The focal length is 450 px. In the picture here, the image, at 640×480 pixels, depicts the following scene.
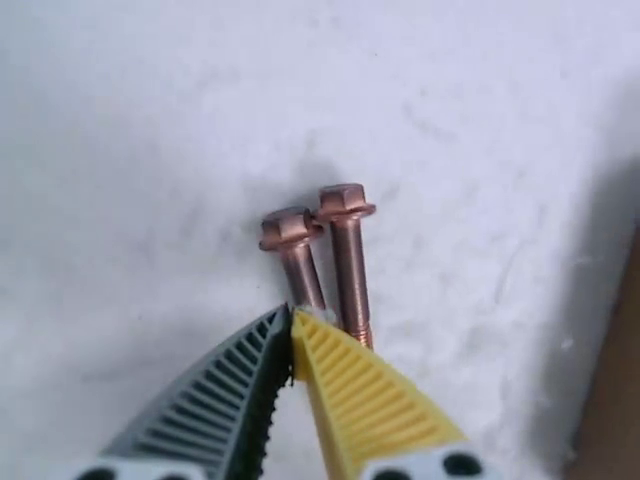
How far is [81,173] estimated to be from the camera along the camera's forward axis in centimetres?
14.1

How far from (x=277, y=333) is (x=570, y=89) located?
0.475ft

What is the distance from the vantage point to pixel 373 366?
0.339 ft

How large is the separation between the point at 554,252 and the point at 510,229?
2.2cm

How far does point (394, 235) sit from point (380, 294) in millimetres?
22

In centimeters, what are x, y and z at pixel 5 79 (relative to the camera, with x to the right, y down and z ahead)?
(-9.4, -4.8, 13.4)

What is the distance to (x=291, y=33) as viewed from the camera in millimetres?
150

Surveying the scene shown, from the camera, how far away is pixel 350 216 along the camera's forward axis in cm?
14.6

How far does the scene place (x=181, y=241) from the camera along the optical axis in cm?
14.8

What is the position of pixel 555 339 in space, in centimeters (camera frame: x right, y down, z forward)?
(9.3, 3.9, 18.0)

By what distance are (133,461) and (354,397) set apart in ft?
0.141

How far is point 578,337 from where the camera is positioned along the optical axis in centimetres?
18.3

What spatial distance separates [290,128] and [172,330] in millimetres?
78

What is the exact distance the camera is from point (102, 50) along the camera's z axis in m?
0.140

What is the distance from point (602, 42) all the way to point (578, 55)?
1.2 cm

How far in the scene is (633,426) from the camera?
0.175 meters

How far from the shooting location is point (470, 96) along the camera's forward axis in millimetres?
166

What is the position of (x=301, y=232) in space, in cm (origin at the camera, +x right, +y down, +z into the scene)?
(-0.6, -0.3, 14.5)
